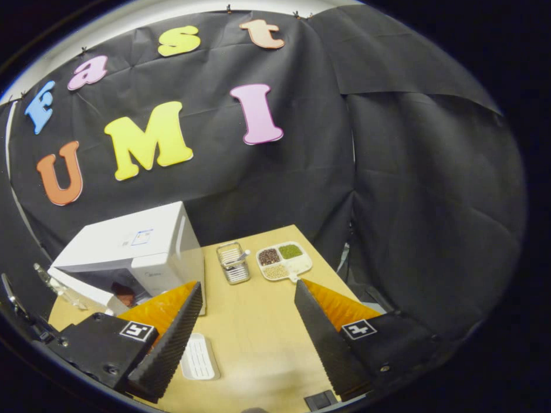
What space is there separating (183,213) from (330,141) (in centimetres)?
67.8

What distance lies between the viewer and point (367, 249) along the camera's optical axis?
89.3 cm

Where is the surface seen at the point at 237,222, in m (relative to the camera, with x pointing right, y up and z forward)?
(-0.166, -0.082, 0.820)

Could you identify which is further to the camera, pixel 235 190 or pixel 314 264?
pixel 235 190

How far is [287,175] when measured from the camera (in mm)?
799

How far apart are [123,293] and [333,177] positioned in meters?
0.972

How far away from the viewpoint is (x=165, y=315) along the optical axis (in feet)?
0.251

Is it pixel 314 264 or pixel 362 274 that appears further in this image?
pixel 362 274

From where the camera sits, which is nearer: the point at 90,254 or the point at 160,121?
the point at 90,254

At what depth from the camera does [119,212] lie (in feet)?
1.988

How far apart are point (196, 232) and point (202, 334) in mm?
547

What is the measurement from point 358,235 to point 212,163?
841mm

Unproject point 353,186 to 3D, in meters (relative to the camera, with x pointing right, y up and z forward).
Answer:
(0.397, 0.114, 0.886)

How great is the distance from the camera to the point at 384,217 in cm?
73.3

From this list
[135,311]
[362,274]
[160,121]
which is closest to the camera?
[135,311]

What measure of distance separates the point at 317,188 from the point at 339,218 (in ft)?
0.832

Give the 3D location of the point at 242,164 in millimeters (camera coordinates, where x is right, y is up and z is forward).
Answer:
(-127, 191, 725)

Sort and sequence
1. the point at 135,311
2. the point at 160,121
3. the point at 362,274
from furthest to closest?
the point at 362,274, the point at 160,121, the point at 135,311

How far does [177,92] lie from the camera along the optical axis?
55.5 cm

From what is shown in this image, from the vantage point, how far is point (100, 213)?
0.547 meters

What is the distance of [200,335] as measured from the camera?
30.4cm

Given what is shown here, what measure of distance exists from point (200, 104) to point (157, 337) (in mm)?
808

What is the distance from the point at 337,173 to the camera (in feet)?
2.755
